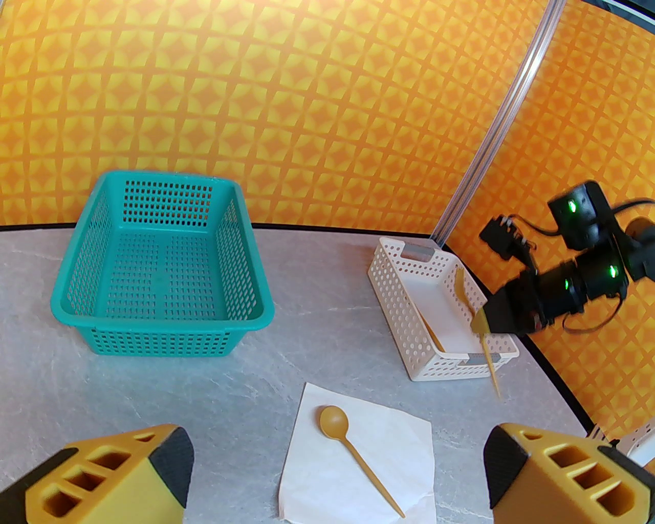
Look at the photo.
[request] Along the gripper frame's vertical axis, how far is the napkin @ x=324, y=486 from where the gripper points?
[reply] down by 28.6 centimetres
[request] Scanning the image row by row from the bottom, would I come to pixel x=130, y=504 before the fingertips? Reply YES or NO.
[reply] YES
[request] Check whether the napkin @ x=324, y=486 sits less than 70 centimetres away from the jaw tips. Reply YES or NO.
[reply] YES
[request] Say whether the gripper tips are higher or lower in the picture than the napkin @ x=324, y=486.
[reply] higher
